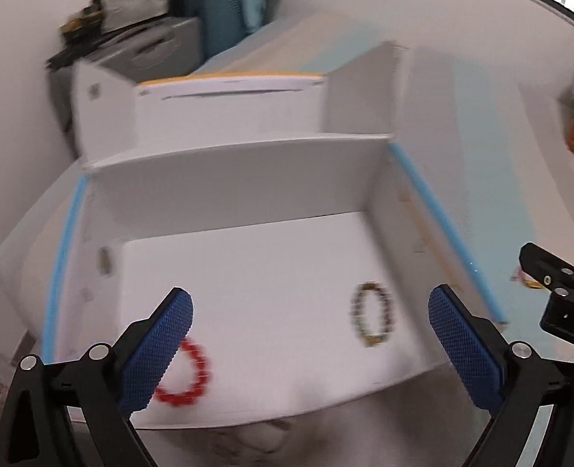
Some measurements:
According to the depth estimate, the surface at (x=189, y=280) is 12.4in from the camera.
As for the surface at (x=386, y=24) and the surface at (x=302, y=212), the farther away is the surface at (x=386, y=24).
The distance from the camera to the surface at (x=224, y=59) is 29.7in.
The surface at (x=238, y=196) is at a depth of 12.7in.
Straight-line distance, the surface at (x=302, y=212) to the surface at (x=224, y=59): 25.9in.
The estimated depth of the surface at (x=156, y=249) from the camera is 13.2in.
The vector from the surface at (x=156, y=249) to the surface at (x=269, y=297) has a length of 6.0in.
